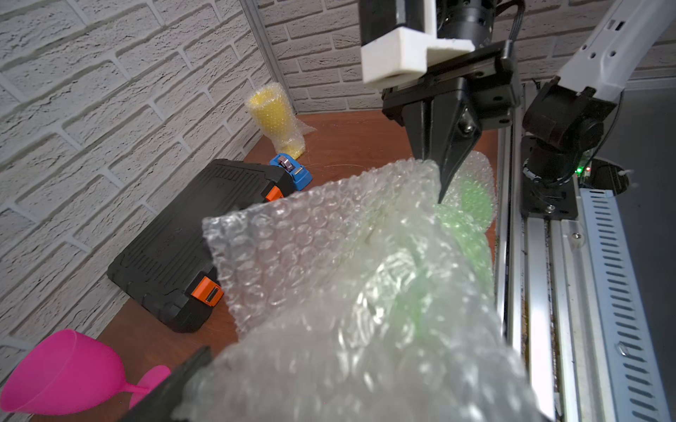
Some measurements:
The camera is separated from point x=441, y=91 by 7.1 inches.
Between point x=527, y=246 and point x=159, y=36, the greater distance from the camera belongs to point x=159, y=36.
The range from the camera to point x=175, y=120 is 23.7 inches.
